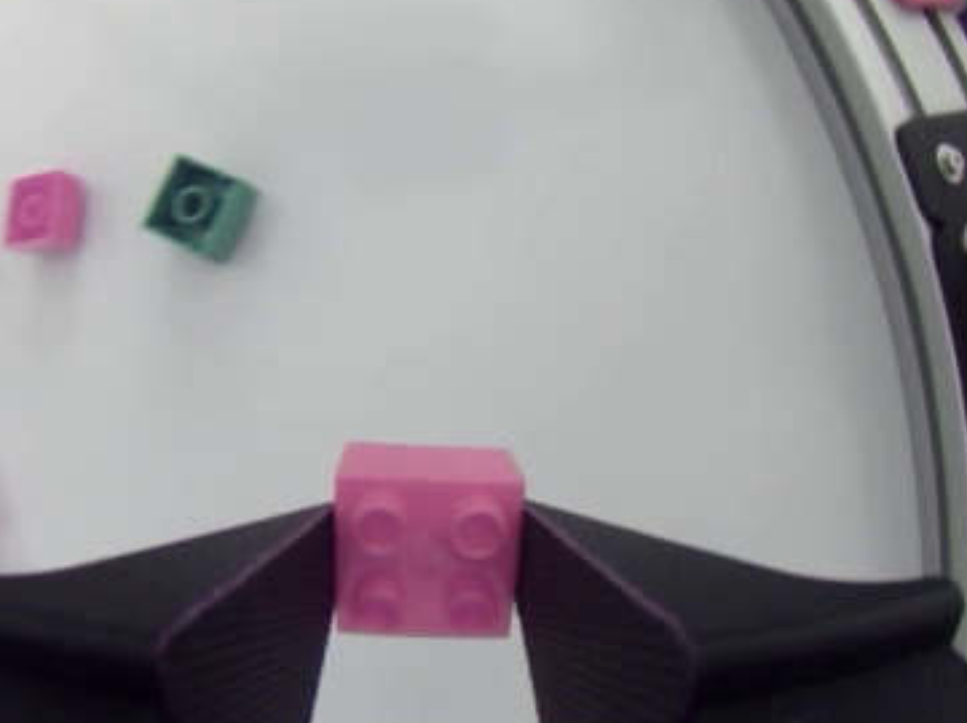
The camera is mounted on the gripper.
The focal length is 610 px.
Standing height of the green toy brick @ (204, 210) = 2.3 cm
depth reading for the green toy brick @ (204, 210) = 20.4 cm
